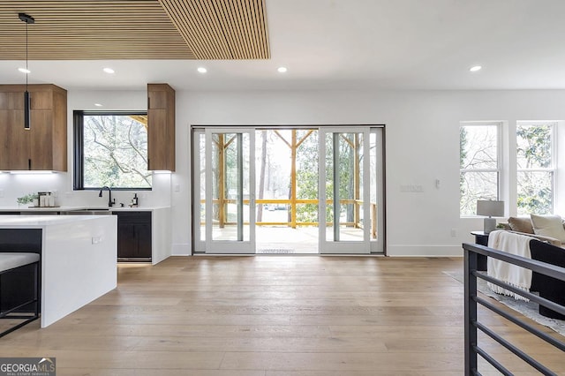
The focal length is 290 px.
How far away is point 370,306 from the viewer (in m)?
2.81

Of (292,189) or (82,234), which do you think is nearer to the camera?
(82,234)

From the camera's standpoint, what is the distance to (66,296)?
2.63 meters

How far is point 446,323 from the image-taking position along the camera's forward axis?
97.0 inches

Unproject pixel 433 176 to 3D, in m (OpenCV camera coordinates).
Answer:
(2.64, -0.19, 5.06)

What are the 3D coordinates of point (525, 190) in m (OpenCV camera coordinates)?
(4.35, 0.04, 5.16)

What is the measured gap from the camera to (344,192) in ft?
16.7

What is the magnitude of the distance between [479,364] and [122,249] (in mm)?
4621

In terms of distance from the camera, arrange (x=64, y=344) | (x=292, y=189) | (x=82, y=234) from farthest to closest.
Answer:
(x=292, y=189) > (x=82, y=234) > (x=64, y=344)

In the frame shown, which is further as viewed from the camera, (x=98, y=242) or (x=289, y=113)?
(x=289, y=113)

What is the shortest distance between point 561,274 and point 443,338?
1.61 m

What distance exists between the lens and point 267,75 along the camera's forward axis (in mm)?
4344

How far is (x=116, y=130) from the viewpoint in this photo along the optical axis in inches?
202

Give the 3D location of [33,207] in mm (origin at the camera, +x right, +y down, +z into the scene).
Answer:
(-4048, 322, 4688)

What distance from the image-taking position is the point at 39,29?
2.98m

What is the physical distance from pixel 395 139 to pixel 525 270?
2.83 metres

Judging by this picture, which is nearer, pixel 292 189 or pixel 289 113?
pixel 289 113

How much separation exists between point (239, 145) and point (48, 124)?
3.08 meters

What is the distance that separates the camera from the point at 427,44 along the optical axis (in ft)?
11.3

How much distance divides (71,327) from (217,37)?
3.07 m

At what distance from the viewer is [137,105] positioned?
503cm

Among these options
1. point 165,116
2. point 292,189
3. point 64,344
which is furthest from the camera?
point 292,189

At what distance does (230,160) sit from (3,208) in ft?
11.8
